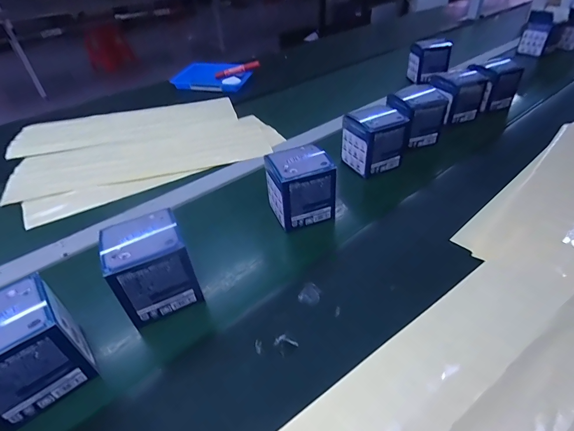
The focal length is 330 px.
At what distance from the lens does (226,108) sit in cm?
81.3

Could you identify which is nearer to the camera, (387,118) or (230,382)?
(230,382)

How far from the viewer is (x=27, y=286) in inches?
12.21

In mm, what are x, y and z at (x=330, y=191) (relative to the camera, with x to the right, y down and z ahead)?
(61, -34, 466)

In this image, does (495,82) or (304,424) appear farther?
(495,82)

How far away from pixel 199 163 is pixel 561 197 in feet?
3.169

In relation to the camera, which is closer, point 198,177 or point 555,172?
point 198,177

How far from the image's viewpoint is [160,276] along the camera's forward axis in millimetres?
349

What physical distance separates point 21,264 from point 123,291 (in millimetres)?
239

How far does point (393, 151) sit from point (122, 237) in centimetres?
44.8

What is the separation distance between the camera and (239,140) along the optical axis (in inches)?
28.27

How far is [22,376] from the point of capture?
11.04 inches

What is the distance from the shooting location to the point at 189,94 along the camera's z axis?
95.9 cm

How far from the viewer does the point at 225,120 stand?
77.2cm

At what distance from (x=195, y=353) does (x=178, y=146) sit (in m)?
0.486

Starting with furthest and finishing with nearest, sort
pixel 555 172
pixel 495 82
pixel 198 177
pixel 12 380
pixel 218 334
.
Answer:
pixel 555 172, pixel 495 82, pixel 198 177, pixel 218 334, pixel 12 380

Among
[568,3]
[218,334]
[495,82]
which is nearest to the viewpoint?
[218,334]

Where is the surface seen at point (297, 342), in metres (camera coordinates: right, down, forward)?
(0.011, 0.135, 0.348)

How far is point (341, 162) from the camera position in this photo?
63.4 centimetres

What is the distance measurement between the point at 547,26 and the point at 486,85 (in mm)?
535

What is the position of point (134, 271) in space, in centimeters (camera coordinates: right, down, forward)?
(-15.5, 5.7, 33.1)

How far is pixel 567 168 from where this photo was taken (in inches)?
31.83

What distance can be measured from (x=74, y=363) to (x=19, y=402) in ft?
0.164
